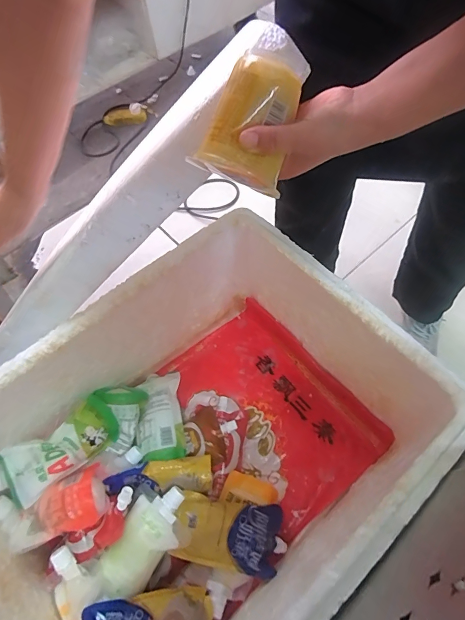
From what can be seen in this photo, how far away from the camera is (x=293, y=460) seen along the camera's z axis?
0.659 metres

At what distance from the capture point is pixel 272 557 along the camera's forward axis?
57.1 cm

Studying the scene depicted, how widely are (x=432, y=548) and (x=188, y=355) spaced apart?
0.524m

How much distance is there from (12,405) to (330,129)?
521 mm

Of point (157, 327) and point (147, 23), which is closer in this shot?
point (157, 327)

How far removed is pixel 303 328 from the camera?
2.161 ft

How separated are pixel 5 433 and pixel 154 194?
1.385 ft

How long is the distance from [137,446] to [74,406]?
124mm

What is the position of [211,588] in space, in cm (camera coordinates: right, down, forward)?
(-3.1, 40.1, 54.3)

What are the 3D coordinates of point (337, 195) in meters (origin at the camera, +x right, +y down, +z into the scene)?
(0.194, -0.211, 0.698)

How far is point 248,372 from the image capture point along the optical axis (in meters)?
0.745

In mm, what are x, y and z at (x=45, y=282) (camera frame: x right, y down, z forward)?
(-241, -35, 487)

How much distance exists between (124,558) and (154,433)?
6.82 inches

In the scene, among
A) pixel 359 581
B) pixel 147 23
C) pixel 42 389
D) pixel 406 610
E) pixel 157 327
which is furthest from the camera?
pixel 147 23

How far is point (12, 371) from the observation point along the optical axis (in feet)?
1.593

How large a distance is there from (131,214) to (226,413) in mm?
411

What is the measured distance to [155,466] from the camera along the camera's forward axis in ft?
1.896

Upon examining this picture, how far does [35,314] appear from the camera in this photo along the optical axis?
0.503m

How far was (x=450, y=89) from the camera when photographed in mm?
288

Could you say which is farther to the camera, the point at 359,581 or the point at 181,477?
the point at 181,477

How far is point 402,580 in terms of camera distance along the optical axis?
0.314 metres

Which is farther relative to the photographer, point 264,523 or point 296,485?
point 296,485

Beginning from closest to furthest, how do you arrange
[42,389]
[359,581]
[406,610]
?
[406,610], [359,581], [42,389]
